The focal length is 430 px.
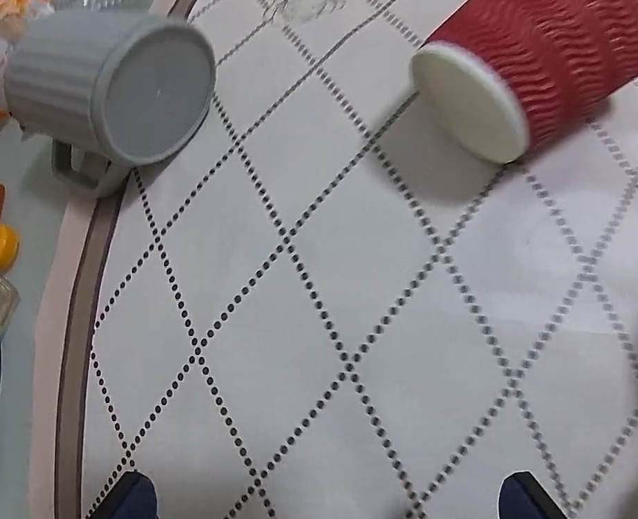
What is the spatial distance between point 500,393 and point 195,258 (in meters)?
0.15

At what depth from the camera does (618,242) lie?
168mm

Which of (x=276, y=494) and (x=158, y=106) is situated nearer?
(x=276, y=494)

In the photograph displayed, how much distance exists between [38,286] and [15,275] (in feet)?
0.10

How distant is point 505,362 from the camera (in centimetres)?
16.2

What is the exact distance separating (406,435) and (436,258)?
0.250 feet

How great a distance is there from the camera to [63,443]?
0.19m

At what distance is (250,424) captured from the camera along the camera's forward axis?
17.3 centimetres

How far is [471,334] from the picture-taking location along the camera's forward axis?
16.8 cm

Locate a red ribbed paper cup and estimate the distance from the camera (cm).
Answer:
[539, 45], 13.7 cm

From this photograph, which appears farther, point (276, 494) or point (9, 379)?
point (9, 379)

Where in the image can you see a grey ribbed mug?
(113, 87)

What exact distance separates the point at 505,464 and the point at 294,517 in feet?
0.30

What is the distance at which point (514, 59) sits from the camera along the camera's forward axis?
13.8 cm

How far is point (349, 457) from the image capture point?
0.16 m

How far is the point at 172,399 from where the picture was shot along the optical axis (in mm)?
183

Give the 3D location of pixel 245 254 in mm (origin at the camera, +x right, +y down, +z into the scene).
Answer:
(-34, -3, 199)

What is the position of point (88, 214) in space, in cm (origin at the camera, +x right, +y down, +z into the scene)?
(-13.6, -3.3, 22.9)
